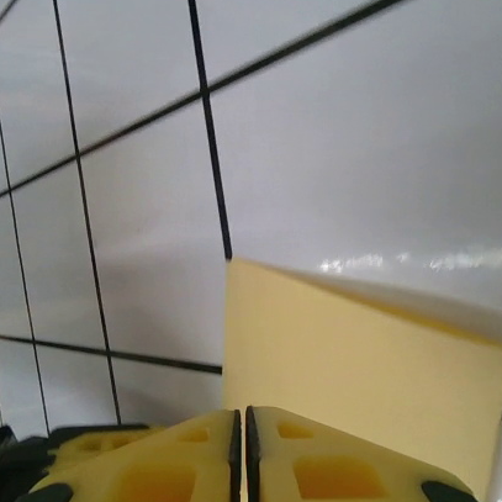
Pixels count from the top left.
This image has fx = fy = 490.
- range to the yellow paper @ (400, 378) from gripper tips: 6 centimeters
